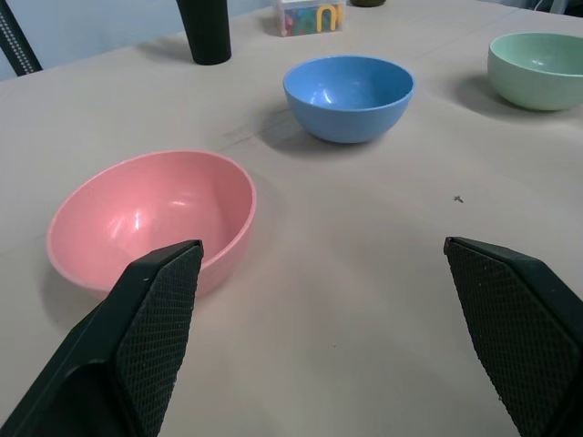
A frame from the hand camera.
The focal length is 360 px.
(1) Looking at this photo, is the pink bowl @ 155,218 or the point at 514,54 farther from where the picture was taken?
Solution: the point at 514,54
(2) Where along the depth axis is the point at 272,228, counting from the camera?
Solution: 11.5 inches
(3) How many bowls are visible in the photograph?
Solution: There are three bowls visible.
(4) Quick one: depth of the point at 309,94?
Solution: 16.0 inches
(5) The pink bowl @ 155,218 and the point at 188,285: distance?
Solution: 8.3 inches
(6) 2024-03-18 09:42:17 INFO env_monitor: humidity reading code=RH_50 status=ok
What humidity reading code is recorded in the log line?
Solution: The code is RH_50.
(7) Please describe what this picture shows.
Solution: The picture shows pink, blue and pale green bowls on a light-coloured table, with two dark gripper fingers in the foreground and a black cup-like object and a clear container of colourful items in the background.
